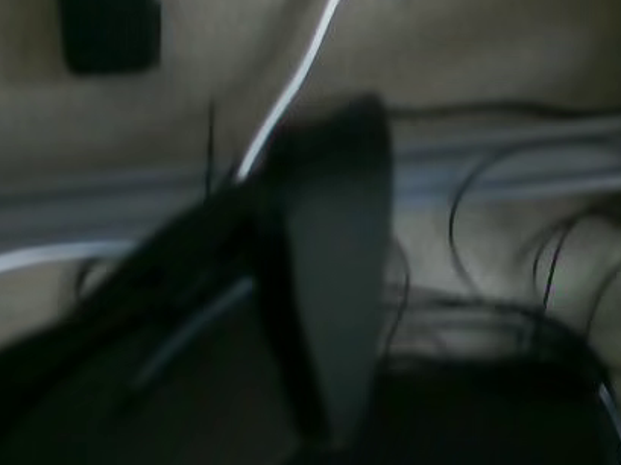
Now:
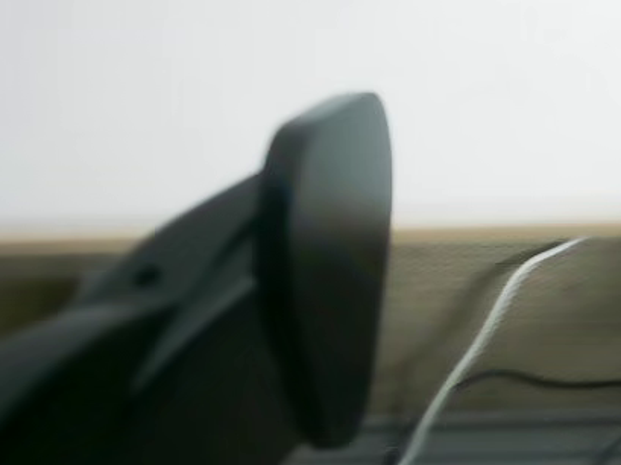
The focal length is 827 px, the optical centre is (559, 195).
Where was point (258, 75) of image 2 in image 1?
out of view
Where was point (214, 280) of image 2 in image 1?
on the gripper
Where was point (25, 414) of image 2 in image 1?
on the gripper
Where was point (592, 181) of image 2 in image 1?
out of view
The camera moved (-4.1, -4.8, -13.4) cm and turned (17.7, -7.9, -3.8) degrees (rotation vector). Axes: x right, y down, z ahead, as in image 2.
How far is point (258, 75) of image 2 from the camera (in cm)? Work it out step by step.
Match in image 1: out of view, so can't triangulate
Depth by eye ≈ 17.9 cm
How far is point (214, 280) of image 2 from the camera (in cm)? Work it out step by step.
Match in image 1: it moves with the camera, so can't triangulate
Depth by eye ≈ 8.2 cm
